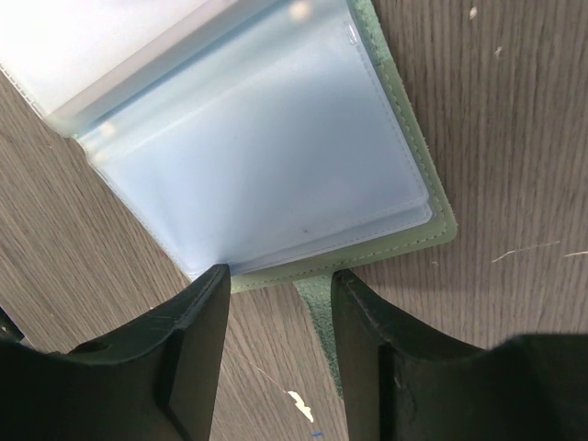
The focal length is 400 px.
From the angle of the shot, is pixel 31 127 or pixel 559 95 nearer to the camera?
pixel 559 95

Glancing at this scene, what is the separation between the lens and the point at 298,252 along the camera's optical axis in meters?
0.136

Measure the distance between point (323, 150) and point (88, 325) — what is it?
161mm

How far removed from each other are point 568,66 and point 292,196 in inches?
3.11

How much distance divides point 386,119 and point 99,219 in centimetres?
11.7

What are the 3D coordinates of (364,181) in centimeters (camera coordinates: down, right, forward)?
(-1.1, 2.0, 11.6)

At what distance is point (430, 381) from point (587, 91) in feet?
0.312

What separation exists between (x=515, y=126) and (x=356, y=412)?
3.40 inches

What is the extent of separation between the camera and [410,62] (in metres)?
0.106

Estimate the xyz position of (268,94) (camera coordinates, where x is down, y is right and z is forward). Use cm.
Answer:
(-3.4, -0.7, 10.8)

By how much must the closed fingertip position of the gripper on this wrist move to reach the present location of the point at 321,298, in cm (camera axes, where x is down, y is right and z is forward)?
(1.1, 1.7, 1.0)

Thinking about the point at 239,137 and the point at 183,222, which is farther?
the point at 183,222

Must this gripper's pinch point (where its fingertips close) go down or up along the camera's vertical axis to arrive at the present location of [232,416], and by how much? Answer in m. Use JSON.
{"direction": "down", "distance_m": 0.093}

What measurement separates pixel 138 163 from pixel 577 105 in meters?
0.127

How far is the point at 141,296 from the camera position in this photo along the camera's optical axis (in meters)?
0.179

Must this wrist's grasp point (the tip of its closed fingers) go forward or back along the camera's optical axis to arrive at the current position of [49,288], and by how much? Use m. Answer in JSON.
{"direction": "forward", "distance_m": 0.040}

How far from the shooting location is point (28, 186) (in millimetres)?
154

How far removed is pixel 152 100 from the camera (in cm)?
11.4

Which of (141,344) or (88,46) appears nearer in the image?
(141,344)

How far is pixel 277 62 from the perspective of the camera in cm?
10.3

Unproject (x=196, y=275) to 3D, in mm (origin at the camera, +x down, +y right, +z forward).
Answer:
(21, -38, 151)

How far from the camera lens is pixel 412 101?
111mm

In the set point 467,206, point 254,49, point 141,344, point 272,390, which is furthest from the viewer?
point 272,390

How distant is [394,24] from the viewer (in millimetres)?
101

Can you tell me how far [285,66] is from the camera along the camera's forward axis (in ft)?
0.338

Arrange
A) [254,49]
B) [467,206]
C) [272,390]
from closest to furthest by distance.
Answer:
[254,49] → [467,206] → [272,390]

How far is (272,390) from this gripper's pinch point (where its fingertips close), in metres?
0.087
